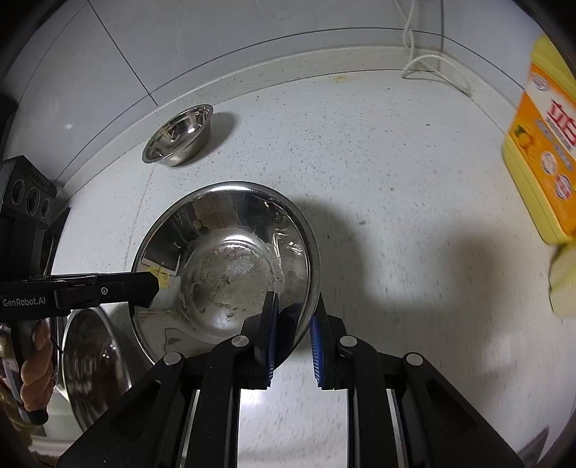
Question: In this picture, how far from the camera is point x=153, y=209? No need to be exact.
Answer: 25cm

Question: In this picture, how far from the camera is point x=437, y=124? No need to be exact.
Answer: 20cm

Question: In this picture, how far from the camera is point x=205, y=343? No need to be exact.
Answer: 12cm

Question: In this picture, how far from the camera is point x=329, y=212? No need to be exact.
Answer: 18cm

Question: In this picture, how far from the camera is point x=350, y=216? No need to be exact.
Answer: 18cm

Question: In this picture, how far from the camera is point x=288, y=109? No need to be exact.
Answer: 27cm

